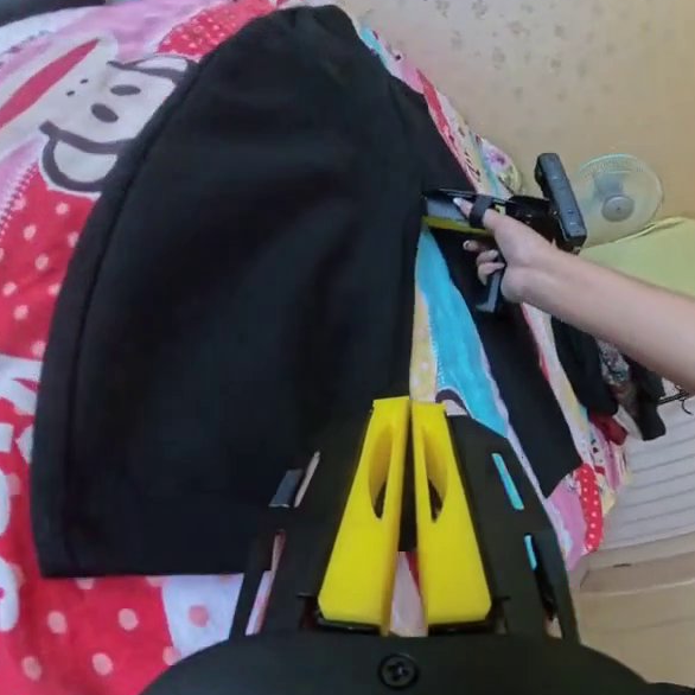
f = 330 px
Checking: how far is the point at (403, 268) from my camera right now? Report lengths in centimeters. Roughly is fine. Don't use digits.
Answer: twenty-seven centimetres
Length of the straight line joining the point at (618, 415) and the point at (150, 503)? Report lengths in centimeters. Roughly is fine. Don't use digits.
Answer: one hundred three centimetres
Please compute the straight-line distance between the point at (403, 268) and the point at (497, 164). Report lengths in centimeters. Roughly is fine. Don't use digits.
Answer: one hundred twenty-four centimetres
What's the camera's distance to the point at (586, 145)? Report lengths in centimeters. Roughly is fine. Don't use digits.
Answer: one hundred twenty-one centimetres
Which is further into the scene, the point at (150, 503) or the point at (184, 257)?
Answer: the point at (184, 257)
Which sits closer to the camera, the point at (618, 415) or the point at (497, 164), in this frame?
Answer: the point at (618, 415)
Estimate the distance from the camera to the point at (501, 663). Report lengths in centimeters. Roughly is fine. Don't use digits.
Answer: three centimetres
